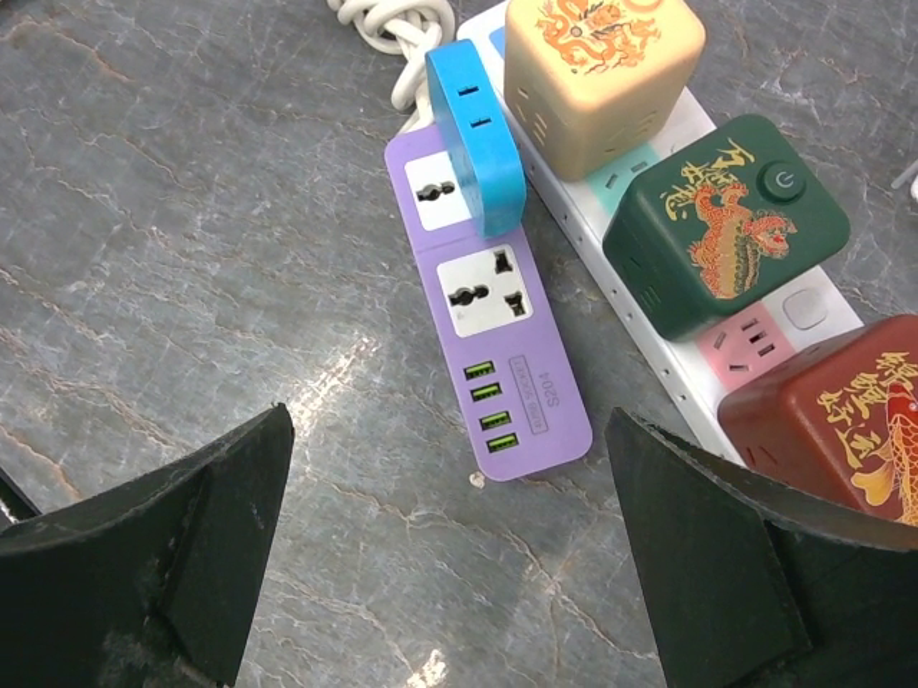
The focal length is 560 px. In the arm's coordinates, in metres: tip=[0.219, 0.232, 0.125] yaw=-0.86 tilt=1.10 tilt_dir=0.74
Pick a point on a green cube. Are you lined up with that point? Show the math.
Green cube: at (732, 215)
Where the gripper would land if lowered vertically: (465, 446)
Offset right in the picture ≈ 0.091 m
Offset up in the picture ≈ 0.068 m
Picture right, in the arm's axes = (cos(yaw), sin(yaw)) = (cos(-0.86), sin(-0.86)) = (0.652, -0.758)
Picture up, in the arm's axes = (-sin(yaw), cos(yaw)) = (0.758, 0.652)
Move = offset right × picture right + offset up × picture up = 0.091 × (0.652, -0.758) + 0.068 × (0.758, 0.652) = (0.111, -0.025) m
New position = tip + move = (0.219, 0.232) + (0.111, -0.025) = (0.330, 0.207) m
Distance to move = √(0.111² + (-0.025)²) = 0.114 m
Lined up (within 0.02 m)? 0.114 ≥ 0.02, so no
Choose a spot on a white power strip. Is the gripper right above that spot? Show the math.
White power strip: at (811, 311)
Where the gripper would land if lowered vertically: (465, 446)
Offset right in the picture ≈ 0.145 m
Offset up in the picture ≈ 0.052 m
Picture right, in the arm's axes = (cos(yaw), sin(yaw)) = (cos(-0.86), sin(-0.86)) = (0.652, -0.758)
Picture up, in the arm's axes = (-sin(yaw), cos(yaw)) = (0.758, 0.652)
Move = offset right × picture right + offset up × picture up = 0.145 × (0.652, -0.758) + 0.052 × (0.758, 0.652) = (0.134, -0.076) m
New position = tip + move = (0.219, 0.232) + (0.134, -0.076) = (0.353, 0.156) m
Distance to move = √(0.134² + (-0.076)²) = 0.154 m
Lined up (within 0.02 m)? 0.154 ≥ 0.02, so no
